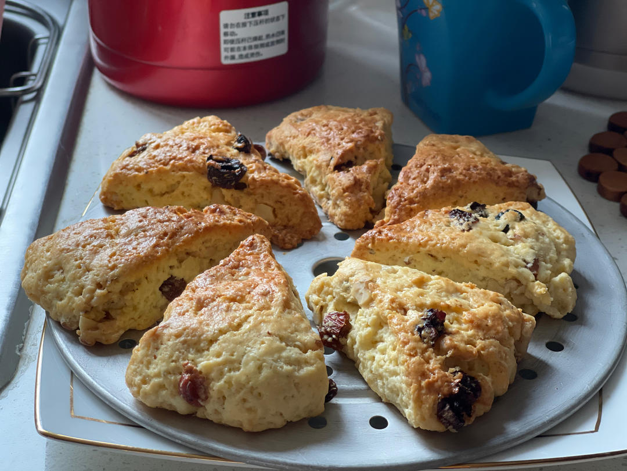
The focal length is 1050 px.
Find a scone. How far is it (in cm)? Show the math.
Position in the image: (128, 265)
Endpoints: (31, 299), (262, 220)
Size in pixels = √((262 − 31)² + (299 − 220)²) = 244 px
Actual size ≈ 9.1 cm
Distance from the camera = focal length × actual size ÷ size in pixels = 1050 × 9.1 ÷ 244 = 39.2 cm
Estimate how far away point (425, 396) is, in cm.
34.0
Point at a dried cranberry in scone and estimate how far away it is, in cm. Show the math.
Position in the image: (193, 385)
Endpoints: (186, 361), (198, 406)
Size in pixels = √((198 − 186)² + (406 − 361)²) = 47 px
Actual size ≈ 1.5 cm
Distance from the camera = focal length × actual size ÷ size in pixels = 1050 × 1.5 ÷ 47 = 33.5 cm
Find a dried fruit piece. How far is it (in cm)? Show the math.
Position in the image: (459, 400)
Endpoints: (446, 428), (470, 375)
Size in pixels = √((470 − 446)² + (428 − 375)²) = 58 px
Actual size ≈ 1.9 cm
Distance from the camera = focal length × actual size ÷ size in pixels = 1050 × 1.9 ÷ 58 = 34.4 cm
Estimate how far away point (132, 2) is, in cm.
49.7
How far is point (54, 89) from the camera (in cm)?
55.7
